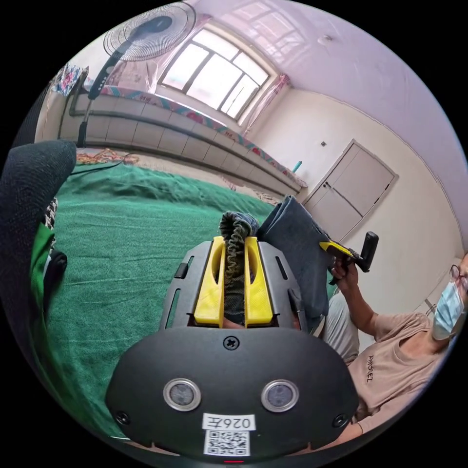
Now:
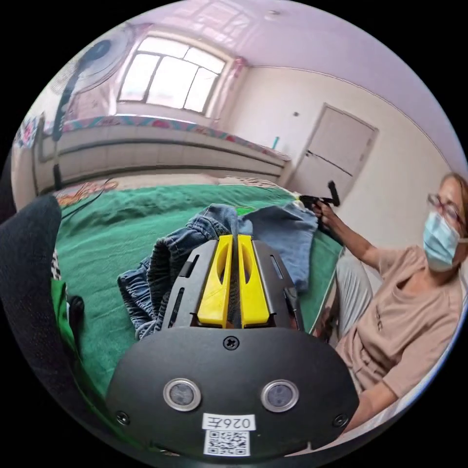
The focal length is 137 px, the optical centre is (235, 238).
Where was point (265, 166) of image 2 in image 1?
[282, 187]
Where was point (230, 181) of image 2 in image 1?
[246, 191]
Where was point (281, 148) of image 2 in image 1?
[301, 174]
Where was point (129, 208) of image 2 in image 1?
[143, 186]
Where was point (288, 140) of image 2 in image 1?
[310, 167]
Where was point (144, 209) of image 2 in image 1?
[157, 191]
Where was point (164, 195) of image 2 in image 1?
[180, 185]
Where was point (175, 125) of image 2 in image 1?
[207, 122]
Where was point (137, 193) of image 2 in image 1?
[154, 174]
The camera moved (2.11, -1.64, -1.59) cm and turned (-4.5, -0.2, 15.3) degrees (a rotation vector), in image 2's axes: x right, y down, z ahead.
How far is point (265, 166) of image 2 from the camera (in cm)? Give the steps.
Same point in image 1: (282, 187)
Lens distortion: too large to triangulate
Depth ≈ 286.6 cm
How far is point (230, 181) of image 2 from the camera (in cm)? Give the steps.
Same point in image 1: (246, 191)
Lens distortion: small
Corrected for the turn = (246, 191) rotated by (4.5, 0.2, -15.3) degrees = (232, 177)
Parallax in y = 177 - 181 = -4 px, too small to triangulate
Depth ≈ 125.8 cm
